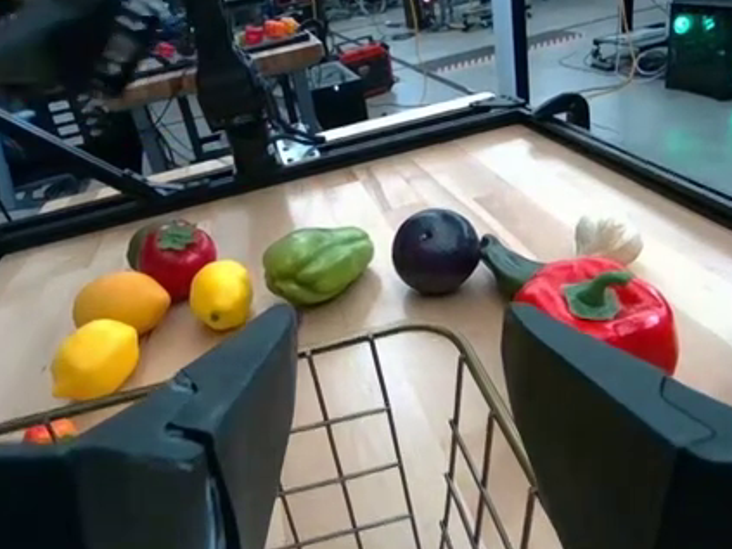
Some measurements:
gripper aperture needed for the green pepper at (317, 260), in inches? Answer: 2.4 in
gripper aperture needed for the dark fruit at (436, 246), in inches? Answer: 2.6 in
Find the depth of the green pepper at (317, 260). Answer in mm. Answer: 442 mm
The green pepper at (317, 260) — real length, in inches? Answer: 3.4 in
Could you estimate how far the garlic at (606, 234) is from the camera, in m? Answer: 0.413 m
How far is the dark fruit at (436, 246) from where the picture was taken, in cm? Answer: 42.4 cm
